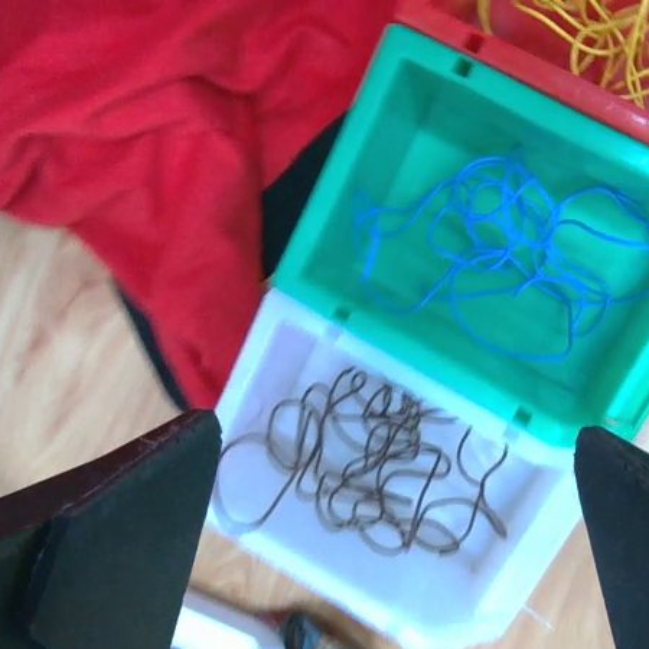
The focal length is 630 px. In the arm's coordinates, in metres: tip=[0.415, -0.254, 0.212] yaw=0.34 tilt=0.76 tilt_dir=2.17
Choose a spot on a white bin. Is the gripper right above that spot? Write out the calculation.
White bin: at (439, 602)
Going straight down, the gripper lands at: (472, 353)
Error right in the image: about -0.013 m
Error up in the image: about -0.131 m
Image right, in the arm's axes = (cos(yaw), sin(yaw)) = (cos(0.34), sin(0.34)) = (0.943, 0.333)
Image up, in the arm's axes = (-sin(yaw), cos(yaw)) = (-0.333, 0.943)
Move = error right * image right + error up * image up = -0.013 * (0.943, 0.333) + (-0.131) * (-0.333, 0.943) = (0.031, -0.128) m
Goal = tip + move = (0.415, -0.254) + (0.031, -0.128) = (0.446, -0.382) m
Length of the move = sqrt(0.031^2 + (-0.128)^2) = 0.132 m
Lined up (within 0.02 m)? 0.132 >= 0.02, so no
